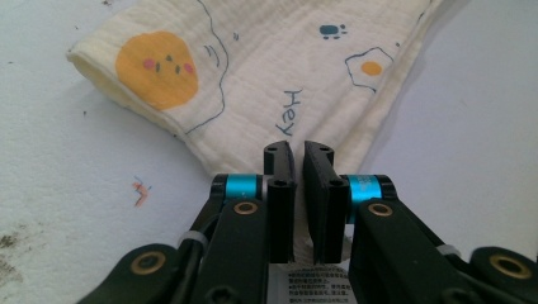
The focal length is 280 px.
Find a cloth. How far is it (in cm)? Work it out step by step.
Location: (249, 72)
Endpoints: (97, 87), (400, 87)
Span in the image = 400 - 97 = 303 px
True span: about 14.5 cm
Depth = focal length * true span / span in the image = 280 * 14.5 / 303 = 13.4 cm
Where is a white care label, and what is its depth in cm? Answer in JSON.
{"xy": [319, 284], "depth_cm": 8.3}
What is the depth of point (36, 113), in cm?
13.0
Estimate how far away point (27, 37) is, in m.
0.16
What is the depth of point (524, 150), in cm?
13.3
